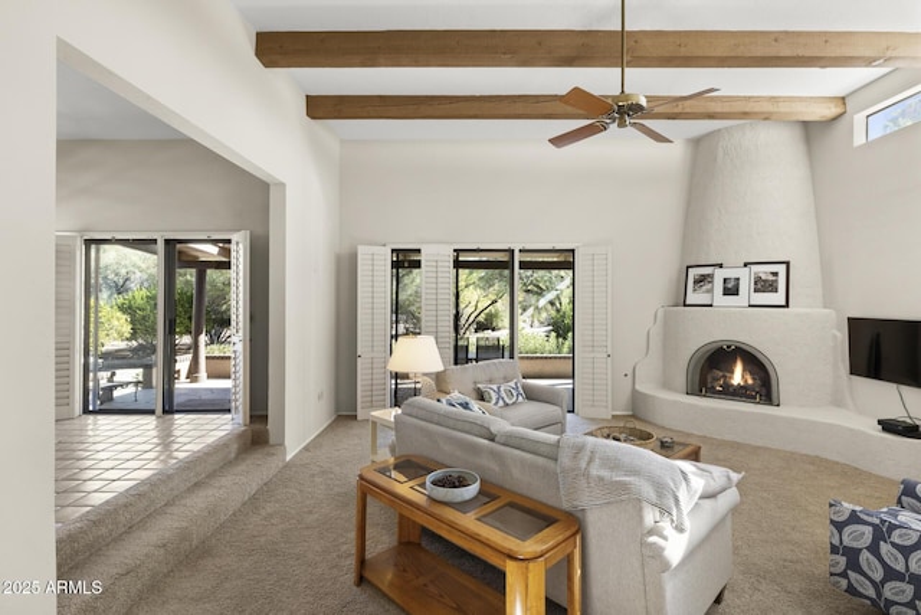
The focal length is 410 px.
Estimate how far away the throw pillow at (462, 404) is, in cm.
313.9
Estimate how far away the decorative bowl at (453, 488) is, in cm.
199.0
